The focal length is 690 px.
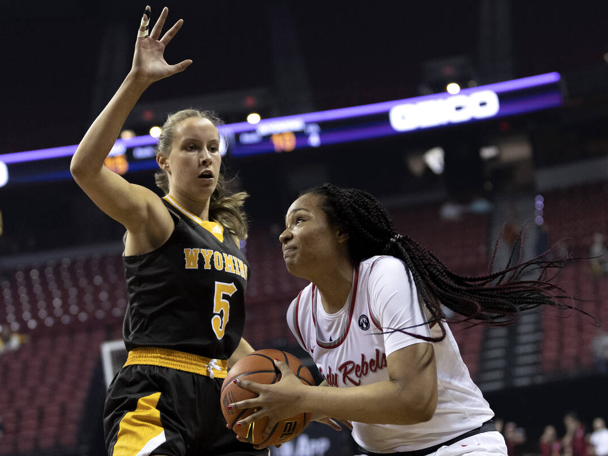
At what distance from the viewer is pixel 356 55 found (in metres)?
18.8

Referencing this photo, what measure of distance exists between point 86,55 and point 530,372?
13886 millimetres

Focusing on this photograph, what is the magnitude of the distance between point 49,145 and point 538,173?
11640mm

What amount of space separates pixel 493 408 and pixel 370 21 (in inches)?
509

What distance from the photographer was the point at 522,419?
30.0 ft

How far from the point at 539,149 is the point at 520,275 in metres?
15.3

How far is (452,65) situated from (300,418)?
1506 cm

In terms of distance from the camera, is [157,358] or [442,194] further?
[442,194]

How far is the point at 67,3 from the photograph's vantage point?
17.3 meters

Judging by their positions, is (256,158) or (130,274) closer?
(130,274)

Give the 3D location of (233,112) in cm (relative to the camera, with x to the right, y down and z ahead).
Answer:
(-162, -266, 1576)

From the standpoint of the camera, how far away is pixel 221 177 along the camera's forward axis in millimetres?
3472

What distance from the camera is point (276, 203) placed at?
1722 centimetres

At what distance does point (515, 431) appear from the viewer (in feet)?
28.5

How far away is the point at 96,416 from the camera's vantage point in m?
10.1

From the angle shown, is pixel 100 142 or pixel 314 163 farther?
pixel 314 163

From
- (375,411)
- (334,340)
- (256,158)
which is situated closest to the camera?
(375,411)

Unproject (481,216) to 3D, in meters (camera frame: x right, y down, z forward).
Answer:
(4.27, -0.28, 16.50)

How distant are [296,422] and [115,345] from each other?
4.73m

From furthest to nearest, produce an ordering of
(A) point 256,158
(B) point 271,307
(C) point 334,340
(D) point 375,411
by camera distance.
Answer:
1. (A) point 256,158
2. (B) point 271,307
3. (C) point 334,340
4. (D) point 375,411

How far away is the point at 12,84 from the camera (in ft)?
58.1

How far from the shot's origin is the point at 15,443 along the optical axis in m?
10.8

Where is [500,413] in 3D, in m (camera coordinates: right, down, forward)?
(2.61, 2.47, 9.13)
